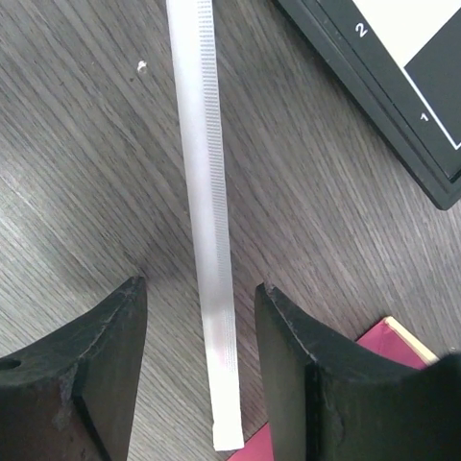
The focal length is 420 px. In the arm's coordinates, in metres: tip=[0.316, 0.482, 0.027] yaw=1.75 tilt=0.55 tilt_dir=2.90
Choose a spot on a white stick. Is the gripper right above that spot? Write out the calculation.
White stick: at (194, 74)
Spot straight below the gripper: (195, 277)
Offset right in the image: about -0.001 m
Offset up in the image: about 0.070 m
Image right, in the arm's axes = (cos(yaw), sin(yaw)) = (cos(1.75), sin(1.75)) = (-0.178, 0.984)
Image up, in the arm's axes = (-sin(yaw), cos(yaw)) = (-0.984, -0.178)
Move = offset right * image right + offset up * image up = -0.001 * (-0.178, 0.984) + 0.070 * (-0.984, -0.178) = (-0.069, -0.013) m
New position = tip + move = (0.316, 0.482) + (-0.069, -0.013) = (0.247, 0.469) m
Distance to move = sqrt((-0.069)^2 + (-0.013)^2) = 0.070 m
Lined up (within 0.02 m)? 0.070 >= 0.02, so no
